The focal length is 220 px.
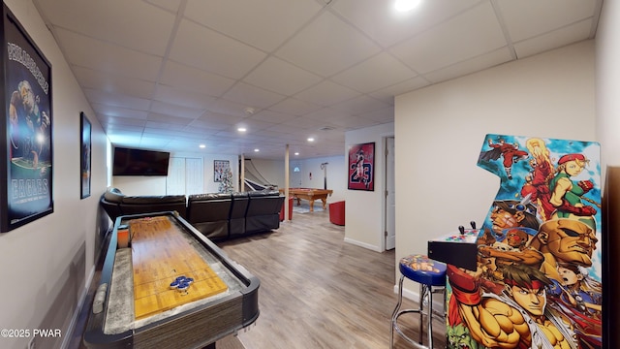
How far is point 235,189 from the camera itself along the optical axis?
10023 mm

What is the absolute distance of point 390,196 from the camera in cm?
421

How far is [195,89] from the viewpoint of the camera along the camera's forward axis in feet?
8.04

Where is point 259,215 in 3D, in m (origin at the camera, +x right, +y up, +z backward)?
(-1.15, -0.93, -5.03)

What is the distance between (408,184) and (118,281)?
255cm

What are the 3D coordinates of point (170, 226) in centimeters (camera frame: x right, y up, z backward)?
(-155, -58, -249)

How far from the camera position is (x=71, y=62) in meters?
1.88

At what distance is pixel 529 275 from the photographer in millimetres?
1138

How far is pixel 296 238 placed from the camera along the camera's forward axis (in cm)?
487

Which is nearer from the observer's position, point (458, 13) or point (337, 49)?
point (458, 13)

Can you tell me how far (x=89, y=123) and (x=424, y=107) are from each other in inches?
158

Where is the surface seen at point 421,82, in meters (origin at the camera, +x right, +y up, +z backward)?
(1.13, 0.92, -2.24)

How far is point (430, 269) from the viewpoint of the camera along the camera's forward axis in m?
1.70

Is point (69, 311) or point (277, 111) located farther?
point (277, 111)

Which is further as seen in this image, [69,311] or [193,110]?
[193,110]

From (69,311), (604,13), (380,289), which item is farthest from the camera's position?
(380,289)

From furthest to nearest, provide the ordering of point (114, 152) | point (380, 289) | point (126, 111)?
point (114, 152), point (126, 111), point (380, 289)

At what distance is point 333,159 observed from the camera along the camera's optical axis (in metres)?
10.6

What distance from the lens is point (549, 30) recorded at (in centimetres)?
144

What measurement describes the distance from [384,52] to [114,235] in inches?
105

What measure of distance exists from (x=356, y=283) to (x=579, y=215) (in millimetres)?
2290

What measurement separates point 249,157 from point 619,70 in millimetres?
11080

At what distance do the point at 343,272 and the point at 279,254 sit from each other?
4.07 ft
